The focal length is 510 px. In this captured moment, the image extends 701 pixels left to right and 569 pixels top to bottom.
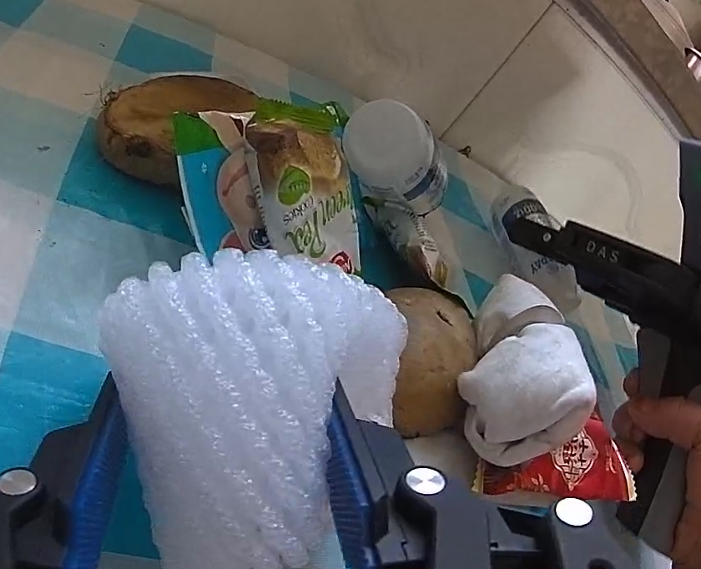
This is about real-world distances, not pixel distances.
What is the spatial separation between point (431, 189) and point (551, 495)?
147mm

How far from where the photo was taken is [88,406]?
0.123m

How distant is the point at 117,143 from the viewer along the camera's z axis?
17.1cm

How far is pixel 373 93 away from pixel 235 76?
0.136 m

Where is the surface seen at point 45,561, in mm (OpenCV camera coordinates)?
(-41, 42, 57)

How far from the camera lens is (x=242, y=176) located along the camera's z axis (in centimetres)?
17.8

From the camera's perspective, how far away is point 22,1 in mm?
210

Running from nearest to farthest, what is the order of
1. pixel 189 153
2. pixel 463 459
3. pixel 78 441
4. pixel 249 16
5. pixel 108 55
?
pixel 78 441 → pixel 189 153 → pixel 463 459 → pixel 108 55 → pixel 249 16

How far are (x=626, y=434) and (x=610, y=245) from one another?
0.348ft

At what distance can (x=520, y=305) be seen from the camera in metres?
0.204

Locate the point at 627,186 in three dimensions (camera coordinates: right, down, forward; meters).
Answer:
(0.317, -0.100, 0.507)

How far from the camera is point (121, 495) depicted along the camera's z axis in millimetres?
115

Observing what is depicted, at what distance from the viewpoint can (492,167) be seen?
464mm

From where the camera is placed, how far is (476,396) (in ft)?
0.550

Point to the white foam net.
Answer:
(242, 379)

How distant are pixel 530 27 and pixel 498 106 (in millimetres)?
77

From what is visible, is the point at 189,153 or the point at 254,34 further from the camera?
the point at 254,34

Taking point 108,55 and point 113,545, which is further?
point 108,55
